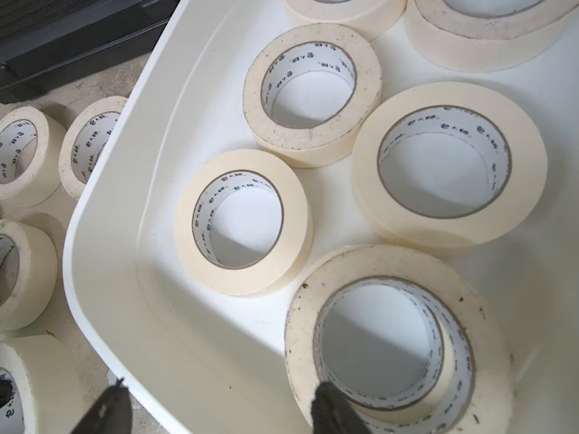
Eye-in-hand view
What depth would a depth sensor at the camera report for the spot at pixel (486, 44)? Estimated at 28.7 cm.
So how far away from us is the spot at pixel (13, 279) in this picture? The spot at pixel (13, 279) sits about 35.1 cm away.
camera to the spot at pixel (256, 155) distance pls Approximately 29.2 cm.
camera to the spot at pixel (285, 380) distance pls About 27.7 cm from the camera.
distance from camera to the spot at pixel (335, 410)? Approximately 8.7 cm.
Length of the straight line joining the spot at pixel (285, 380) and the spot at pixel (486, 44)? It's about 27.9 cm.
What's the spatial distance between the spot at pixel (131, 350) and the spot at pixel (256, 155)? Approximately 17.4 cm.
